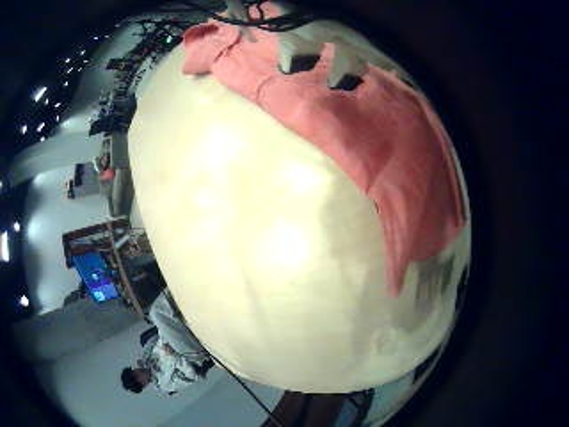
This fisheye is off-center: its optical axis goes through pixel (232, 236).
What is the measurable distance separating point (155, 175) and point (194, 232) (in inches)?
5.38

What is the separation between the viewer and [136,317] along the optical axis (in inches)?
62.39

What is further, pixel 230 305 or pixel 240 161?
pixel 230 305

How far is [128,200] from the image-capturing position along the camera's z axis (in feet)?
9.345

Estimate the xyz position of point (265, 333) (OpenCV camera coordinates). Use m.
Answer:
(0.038, 0.112, 0.130)

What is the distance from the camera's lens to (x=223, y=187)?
11.7cm

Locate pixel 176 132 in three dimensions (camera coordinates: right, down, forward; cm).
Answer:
(-7.4, -13.8, 13.9)

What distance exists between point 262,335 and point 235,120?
224 millimetres

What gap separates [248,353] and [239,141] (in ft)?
0.881

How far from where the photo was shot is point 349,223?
65 mm

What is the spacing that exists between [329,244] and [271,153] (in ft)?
0.245

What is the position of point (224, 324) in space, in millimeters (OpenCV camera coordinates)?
(-12, 131, 175)

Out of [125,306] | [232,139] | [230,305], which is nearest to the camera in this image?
[232,139]

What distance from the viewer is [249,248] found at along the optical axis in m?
0.116

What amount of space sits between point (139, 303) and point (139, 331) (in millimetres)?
1386

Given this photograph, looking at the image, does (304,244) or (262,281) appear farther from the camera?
(262,281)

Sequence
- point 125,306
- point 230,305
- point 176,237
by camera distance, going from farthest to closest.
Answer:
point 125,306, point 176,237, point 230,305

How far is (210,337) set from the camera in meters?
0.222

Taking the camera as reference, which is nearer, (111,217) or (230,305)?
(230,305)

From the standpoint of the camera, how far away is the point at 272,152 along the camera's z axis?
0.271 feet

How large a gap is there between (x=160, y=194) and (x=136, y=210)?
350.5 cm

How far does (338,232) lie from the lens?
71mm

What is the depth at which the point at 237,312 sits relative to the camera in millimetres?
149
